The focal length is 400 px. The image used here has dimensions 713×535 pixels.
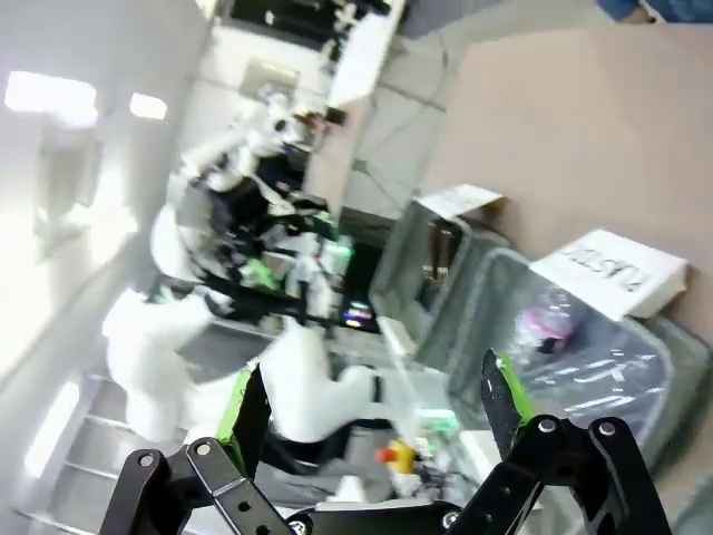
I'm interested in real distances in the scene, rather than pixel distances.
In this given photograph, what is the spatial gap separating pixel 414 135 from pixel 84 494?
3.69 meters

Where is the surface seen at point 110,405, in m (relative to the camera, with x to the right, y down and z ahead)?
(-2.231, 1.164, 3.103)

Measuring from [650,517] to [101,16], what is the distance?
326.9 cm

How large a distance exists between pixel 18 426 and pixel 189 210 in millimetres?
2752

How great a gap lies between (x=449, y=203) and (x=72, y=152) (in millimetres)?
2857

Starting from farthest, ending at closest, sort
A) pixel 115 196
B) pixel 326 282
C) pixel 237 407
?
pixel 115 196 > pixel 326 282 > pixel 237 407

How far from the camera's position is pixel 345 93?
2093 mm

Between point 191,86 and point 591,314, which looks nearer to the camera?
point 591,314

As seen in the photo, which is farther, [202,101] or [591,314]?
[202,101]

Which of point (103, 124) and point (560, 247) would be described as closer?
point (560, 247)

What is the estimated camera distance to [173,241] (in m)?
0.52

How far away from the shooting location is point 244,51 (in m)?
4.81

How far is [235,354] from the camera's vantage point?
4.86 metres

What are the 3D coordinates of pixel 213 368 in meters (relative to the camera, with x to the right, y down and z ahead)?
(-1.680, 1.072, 4.499)

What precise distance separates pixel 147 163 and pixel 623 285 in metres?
4.78

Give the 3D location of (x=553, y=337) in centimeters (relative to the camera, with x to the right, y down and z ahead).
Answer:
(23.5, 7.2, 44.6)

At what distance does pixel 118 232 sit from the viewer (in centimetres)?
366.1

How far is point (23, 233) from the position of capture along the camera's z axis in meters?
1.90

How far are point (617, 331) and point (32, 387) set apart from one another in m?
3.23

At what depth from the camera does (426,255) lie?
2.608 feet

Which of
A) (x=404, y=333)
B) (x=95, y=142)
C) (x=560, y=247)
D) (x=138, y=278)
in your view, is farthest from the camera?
(x=138, y=278)

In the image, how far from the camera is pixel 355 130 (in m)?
1.80

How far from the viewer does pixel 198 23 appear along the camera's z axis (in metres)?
4.21
